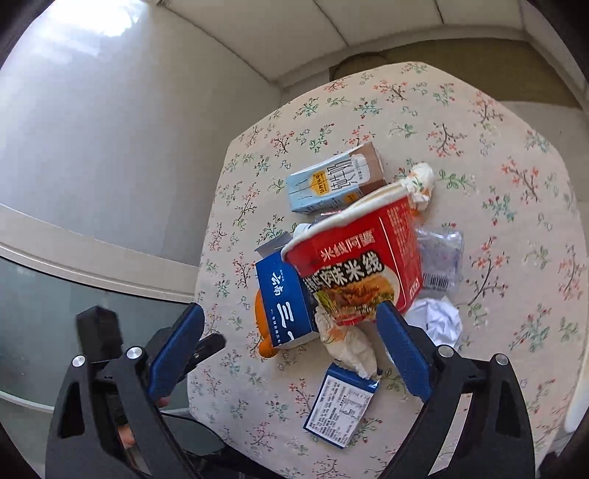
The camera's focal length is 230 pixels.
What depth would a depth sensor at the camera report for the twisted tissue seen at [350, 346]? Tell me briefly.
Looks like 197mm.
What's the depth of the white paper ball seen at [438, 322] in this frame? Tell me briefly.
Maybe 124mm.
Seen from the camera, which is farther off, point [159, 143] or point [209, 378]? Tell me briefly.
Point [159, 143], I'd say.
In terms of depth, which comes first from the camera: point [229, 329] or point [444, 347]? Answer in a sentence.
Point [444, 347] is in front.
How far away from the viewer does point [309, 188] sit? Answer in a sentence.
It's 267mm away.
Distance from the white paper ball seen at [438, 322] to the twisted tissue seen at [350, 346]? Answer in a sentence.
They're about 96mm apart.
